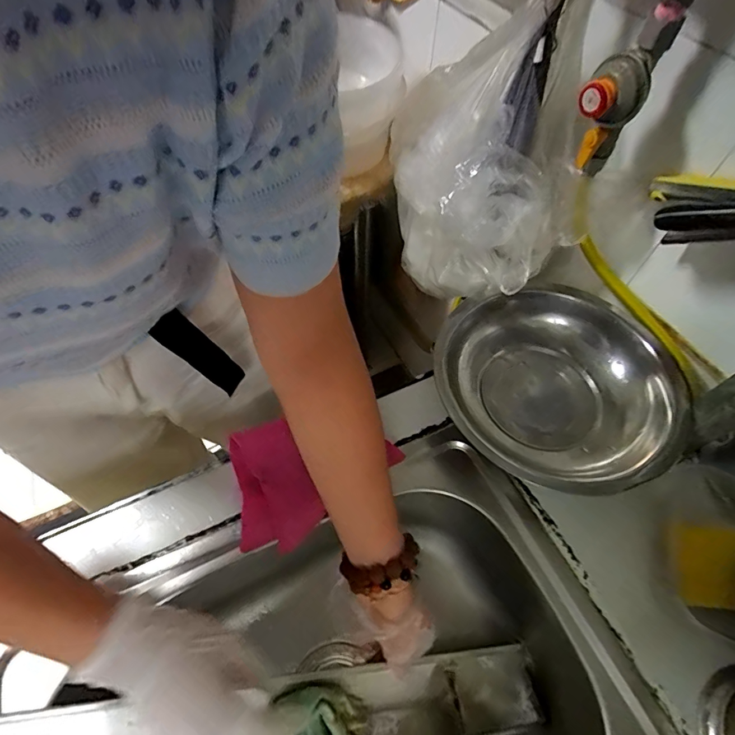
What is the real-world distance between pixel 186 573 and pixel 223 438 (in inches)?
10.35

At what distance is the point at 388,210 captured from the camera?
914 mm

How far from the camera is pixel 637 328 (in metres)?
0.507

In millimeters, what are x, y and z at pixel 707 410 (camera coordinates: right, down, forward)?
(348, 44, 419)

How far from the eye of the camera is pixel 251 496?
0.433m

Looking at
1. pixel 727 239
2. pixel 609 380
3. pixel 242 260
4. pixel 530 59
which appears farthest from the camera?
pixel 609 380

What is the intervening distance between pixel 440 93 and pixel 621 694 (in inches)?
25.63

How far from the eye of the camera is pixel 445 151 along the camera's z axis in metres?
0.495

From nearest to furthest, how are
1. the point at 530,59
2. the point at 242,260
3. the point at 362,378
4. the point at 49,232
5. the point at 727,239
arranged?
the point at 49,232
the point at 242,260
the point at 362,378
the point at 727,239
the point at 530,59

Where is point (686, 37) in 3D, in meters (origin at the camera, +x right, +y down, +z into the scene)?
(0.304, -0.314, 0.390)

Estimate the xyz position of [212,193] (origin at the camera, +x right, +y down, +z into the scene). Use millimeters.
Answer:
(-81, -90, 212)

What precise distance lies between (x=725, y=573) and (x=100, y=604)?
0.533 metres

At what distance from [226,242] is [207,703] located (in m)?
0.319

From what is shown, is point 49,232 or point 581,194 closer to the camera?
point 49,232

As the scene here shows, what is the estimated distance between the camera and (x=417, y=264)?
2.021 ft

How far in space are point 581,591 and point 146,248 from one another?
0.472 metres

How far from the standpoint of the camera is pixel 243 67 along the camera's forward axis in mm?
162

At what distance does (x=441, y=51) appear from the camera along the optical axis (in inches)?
26.58

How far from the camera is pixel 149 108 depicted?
171 mm

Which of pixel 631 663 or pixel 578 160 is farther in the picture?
pixel 578 160

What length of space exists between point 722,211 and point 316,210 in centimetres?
36.1

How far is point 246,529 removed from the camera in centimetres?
41.9

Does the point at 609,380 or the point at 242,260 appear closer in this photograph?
the point at 242,260
